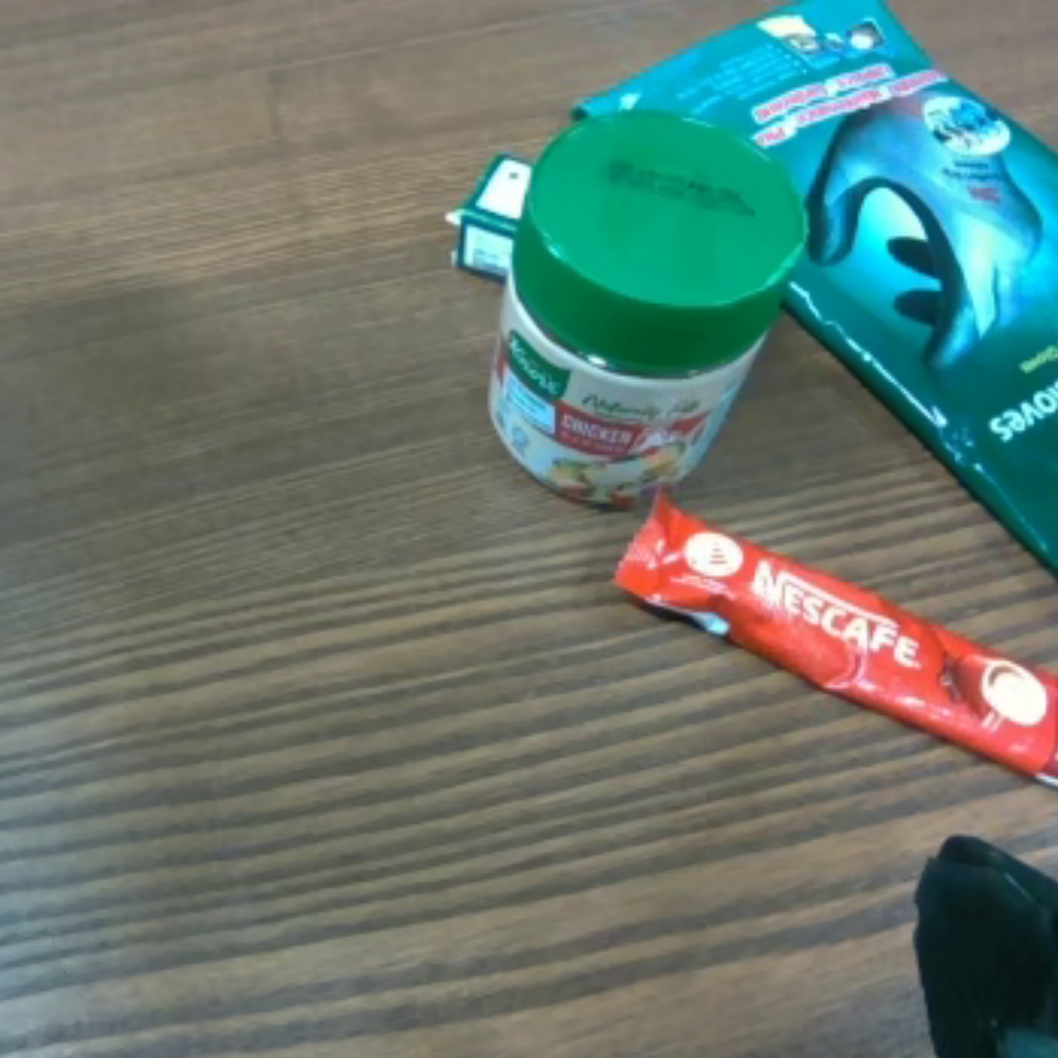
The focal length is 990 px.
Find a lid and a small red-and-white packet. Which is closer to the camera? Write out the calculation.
Lid: at (662, 231), depth ≈ 22.3 cm
Small red-and-white packet: at (823, 626), depth ≈ 25.3 cm
Comparison: 22.3 < 25.3
Answer: lid
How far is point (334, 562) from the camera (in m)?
0.27
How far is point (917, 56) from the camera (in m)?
0.36
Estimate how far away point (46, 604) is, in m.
0.26
